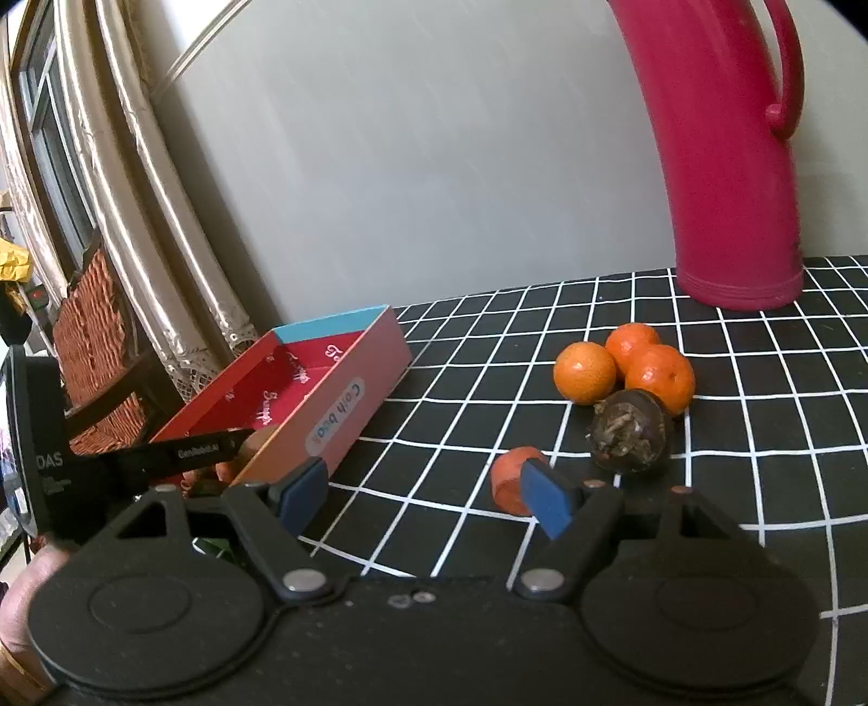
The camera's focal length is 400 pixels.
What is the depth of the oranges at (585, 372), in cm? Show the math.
Real size ≈ 3.9 cm
Opposite edges: (585, 341), (585, 405)
Size in the image = 405 − 341 = 64 px
Depth = focal length × real size / size in the image = 400 × 3.9 / 64 = 24.4 cm
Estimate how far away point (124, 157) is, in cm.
50.3
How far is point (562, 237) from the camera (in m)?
0.417
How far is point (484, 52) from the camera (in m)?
0.328
